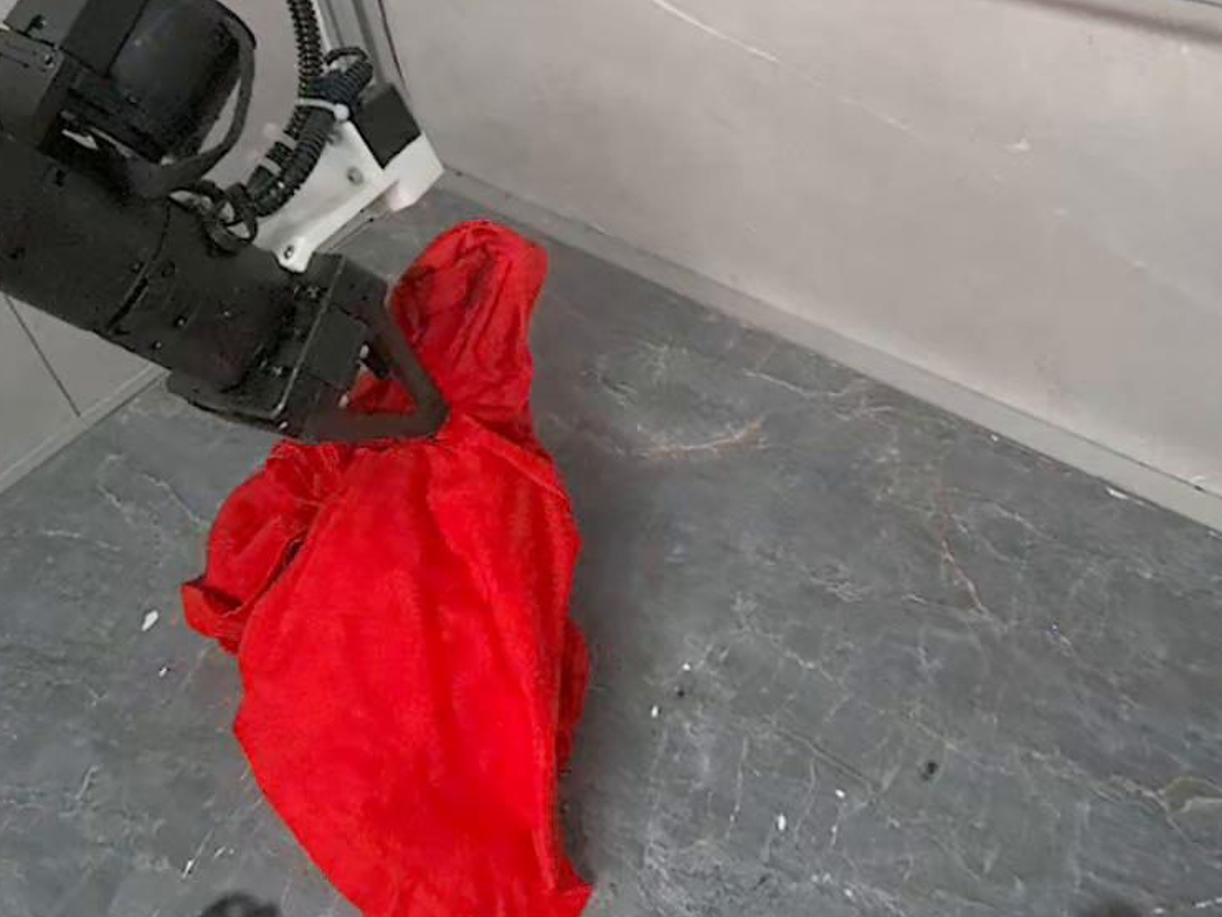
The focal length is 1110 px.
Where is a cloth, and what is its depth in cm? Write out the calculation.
Location: (385, 557)
Endpoints: (220, 643), (567, 616)
Span in the image = sqrt((567 - 220)^2 + (643 - 616)^2) = 348 px
Actual span ≈ 14.4 cm
Distance = focal length * actual span / span in the image = 1110 * 14.4 / 348 = 45.9 cm
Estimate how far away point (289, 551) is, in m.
0.486
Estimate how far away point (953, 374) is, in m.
0.626
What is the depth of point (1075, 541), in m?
0.527
